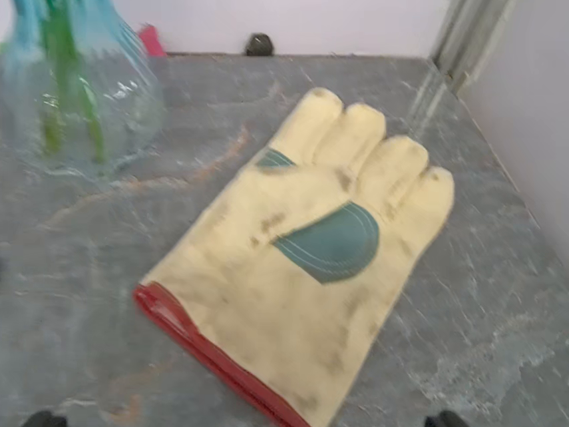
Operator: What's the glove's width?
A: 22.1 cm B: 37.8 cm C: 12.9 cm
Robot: C
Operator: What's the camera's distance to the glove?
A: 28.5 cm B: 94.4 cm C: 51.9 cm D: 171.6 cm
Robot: A
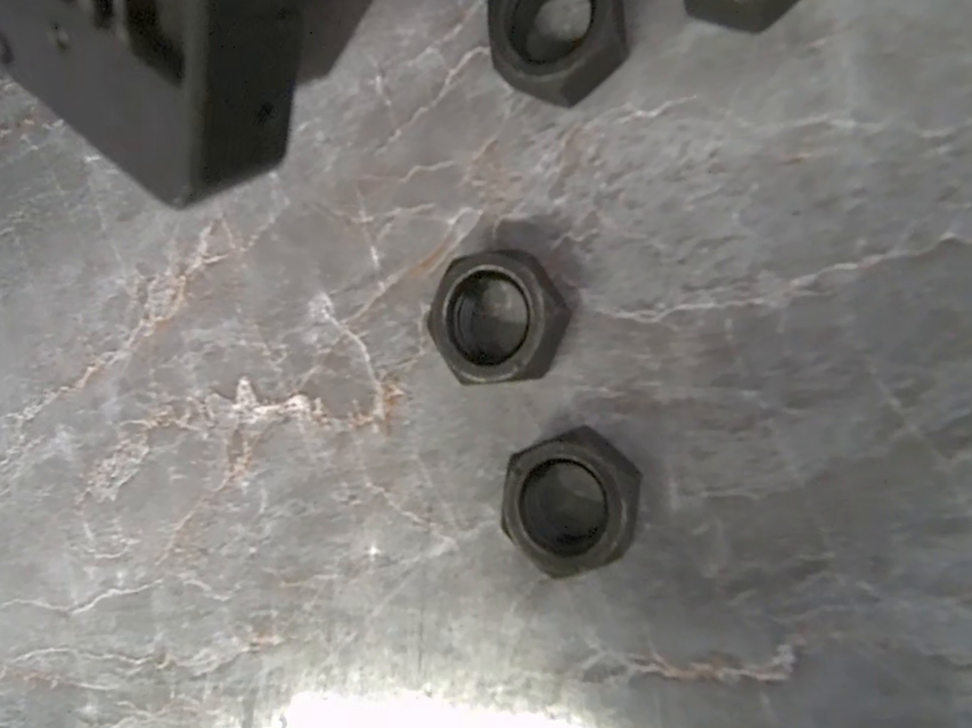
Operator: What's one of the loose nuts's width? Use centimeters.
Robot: 2.3 cm
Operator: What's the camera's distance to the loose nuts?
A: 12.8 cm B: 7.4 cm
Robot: A
